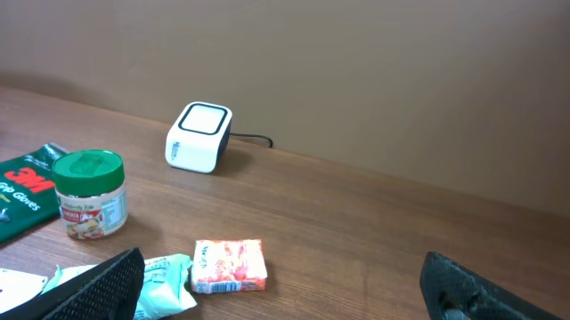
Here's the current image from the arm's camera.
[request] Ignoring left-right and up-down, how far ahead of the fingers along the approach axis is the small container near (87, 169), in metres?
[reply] That'd be 0.197 metres.
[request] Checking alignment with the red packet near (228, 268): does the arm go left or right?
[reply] Left, no doubt.
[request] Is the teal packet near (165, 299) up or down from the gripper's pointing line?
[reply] You'd move down.
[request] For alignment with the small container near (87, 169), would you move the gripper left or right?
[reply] It's left for the small container near (87, 169).
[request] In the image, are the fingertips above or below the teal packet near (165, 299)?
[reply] The fingertips appear above the teal packet near (165, 299) in the image.
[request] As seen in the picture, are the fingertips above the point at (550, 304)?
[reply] Yes.
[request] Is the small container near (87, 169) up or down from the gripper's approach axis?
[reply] Move the gripper down.
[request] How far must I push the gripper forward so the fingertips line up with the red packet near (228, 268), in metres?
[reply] The red packet near (228, 268) is 0.144 metres ahead.
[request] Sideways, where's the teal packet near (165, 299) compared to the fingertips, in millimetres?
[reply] From here, 97 millimetres left.
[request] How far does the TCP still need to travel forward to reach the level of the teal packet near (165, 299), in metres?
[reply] It's 0.095 metres.
